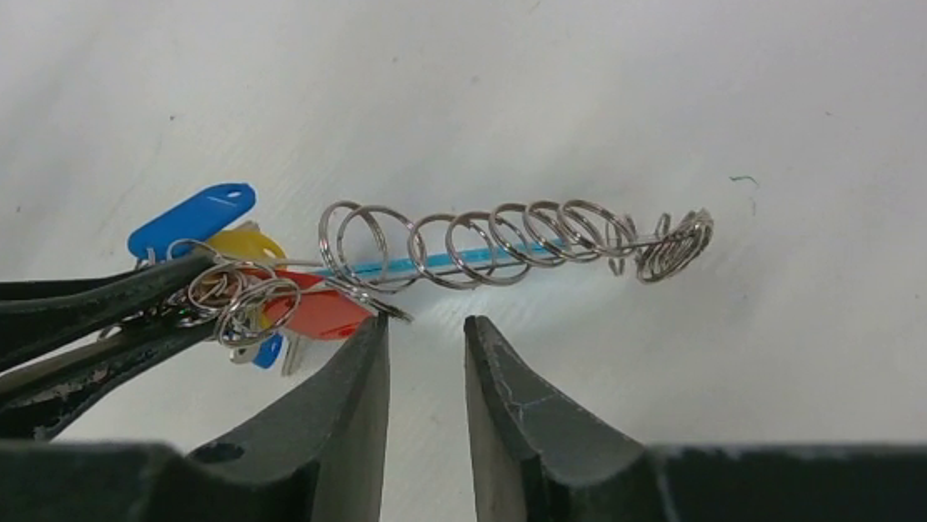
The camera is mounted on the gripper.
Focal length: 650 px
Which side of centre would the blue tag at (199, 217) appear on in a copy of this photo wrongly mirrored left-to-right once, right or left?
right
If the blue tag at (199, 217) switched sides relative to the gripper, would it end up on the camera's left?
no
